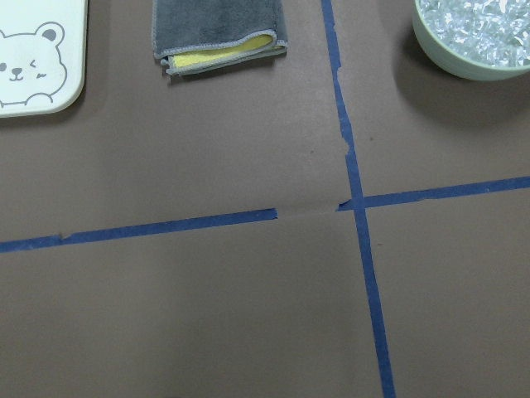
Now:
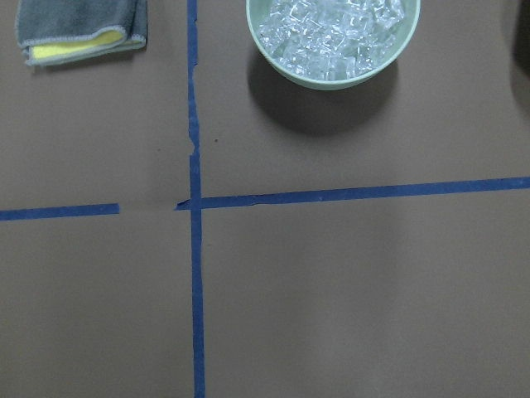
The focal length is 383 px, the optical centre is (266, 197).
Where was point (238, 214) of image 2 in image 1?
[404, 211]
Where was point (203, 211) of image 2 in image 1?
[367, 210]
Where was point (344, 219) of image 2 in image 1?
[515, 208]
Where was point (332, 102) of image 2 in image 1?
[483, 95]
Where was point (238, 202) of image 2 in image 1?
[403, 199]
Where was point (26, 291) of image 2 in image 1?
[182, 308]
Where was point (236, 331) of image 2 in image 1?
[421, 333]
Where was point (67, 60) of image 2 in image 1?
[206, 69]
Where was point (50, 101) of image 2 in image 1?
[190, 110]
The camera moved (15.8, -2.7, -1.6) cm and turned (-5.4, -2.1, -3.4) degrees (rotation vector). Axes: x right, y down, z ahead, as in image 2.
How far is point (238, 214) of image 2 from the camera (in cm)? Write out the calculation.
Same point in image 1: (404, 211)
Lens distortion: small
With the camera's turn undone = (404, 211) rotated by (5.4, 2.1, 3.4) degrees = (420, 184)
Shift in x = 420 - 238 = 182 px
Pixels from centre = 420 - 266 = 154 px
Depth = (focal length * move right - pixels from centre * move ahead) / shift = (383 * 15.8 - 154 * (-1.6)) / 182 = (6051.4 - (-246.4)) / 182 = 6297.8 / 182 = 34.6 cm
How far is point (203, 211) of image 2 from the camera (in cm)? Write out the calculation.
Same point in image 1: (367, 210)
Lens distortion: small
With the camera's turn undone = (367, 210) rotated by (5.4, 2.1, 3.4) degrees = (382, 180)
Shift in x = 382 - 203 = 179 px
Pixels from centre = 382 - 266 = 116 px
Depth = (focal length * move right - pixels from centre * move ahead) / shift = (383 * 15.8 - 116 * (-1.6)) / 179 = (6051.4 - (-185.6)) / 179 = 6237 / 179 = 34.8 cm
